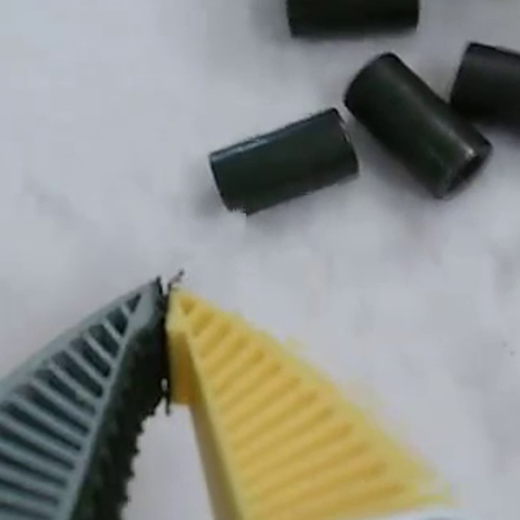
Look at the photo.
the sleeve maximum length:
3.3 cm.
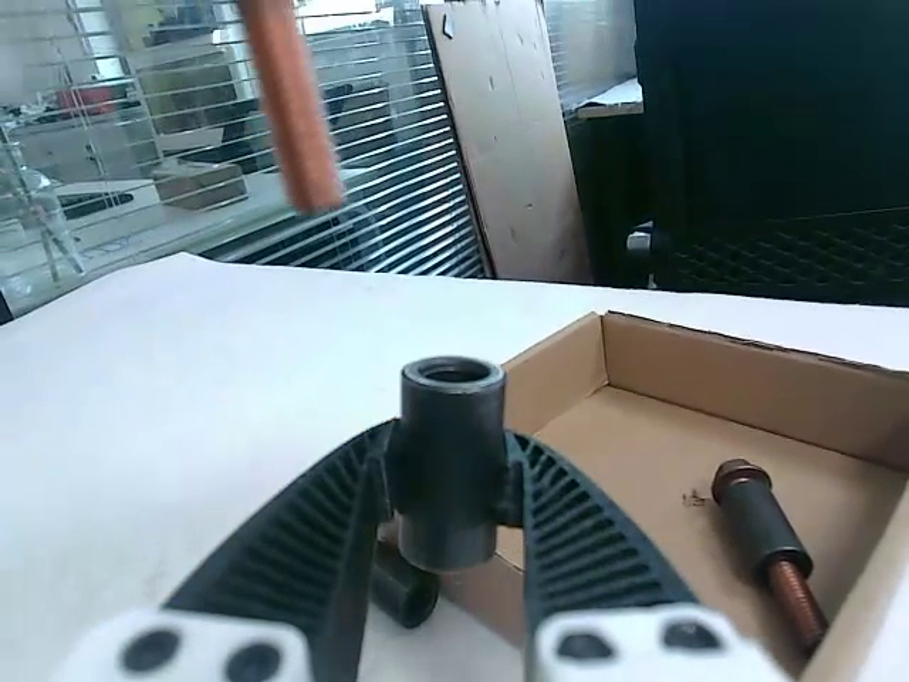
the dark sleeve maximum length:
3.9 cm.
